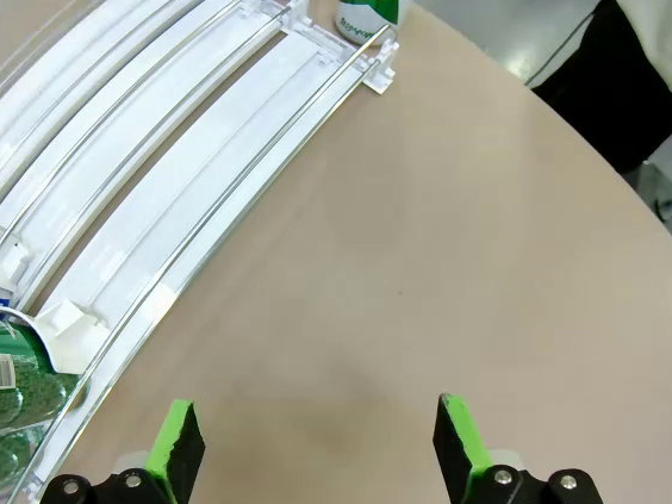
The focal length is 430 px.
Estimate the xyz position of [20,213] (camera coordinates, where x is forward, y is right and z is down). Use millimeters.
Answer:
(222, -198, -26)

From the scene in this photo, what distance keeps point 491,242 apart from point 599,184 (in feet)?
0.451

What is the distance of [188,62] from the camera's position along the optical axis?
0.907 feet

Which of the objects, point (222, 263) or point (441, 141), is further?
point (441, 141)

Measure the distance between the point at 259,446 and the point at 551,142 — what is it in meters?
0.318

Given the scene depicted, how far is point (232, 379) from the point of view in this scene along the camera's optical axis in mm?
239

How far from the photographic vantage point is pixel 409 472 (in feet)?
0.803

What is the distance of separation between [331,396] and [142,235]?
0.149m

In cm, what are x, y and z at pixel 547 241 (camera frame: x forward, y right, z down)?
(30.2, 16.0, -0.9)

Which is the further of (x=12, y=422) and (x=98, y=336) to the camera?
(x=98, y=336)

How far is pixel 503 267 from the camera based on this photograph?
289mm

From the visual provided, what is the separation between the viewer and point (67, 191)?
23.9 cm

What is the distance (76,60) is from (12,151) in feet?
0.274

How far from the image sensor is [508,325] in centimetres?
28.0

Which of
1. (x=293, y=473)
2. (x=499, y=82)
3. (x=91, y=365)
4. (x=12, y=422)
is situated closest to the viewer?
(x=12, y=422)

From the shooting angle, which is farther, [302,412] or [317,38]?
[317,38]

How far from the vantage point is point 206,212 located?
25.3 cm

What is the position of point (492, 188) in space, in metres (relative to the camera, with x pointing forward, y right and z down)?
(0.302, 0.115, -0.047)

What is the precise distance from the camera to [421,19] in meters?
0.328

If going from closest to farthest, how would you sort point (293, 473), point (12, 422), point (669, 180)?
point (12, 422) < point (293, 473) < point (669, 180)

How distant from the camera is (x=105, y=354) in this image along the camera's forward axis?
219mm

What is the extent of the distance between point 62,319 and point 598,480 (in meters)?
0.391

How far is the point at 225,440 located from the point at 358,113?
23.0 centimetres
